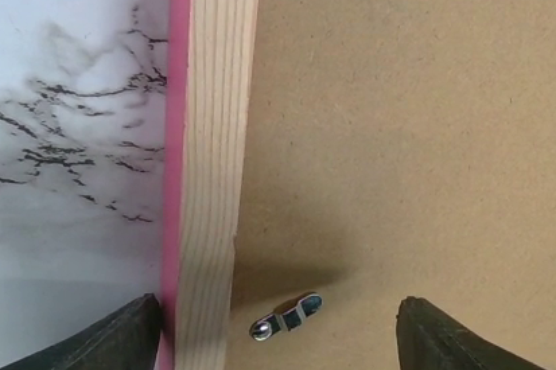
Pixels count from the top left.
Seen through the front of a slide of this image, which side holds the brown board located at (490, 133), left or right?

Right.

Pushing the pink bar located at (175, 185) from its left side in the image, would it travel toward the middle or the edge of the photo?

The middle.

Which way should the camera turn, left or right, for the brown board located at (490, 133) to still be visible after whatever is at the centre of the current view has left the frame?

Right.

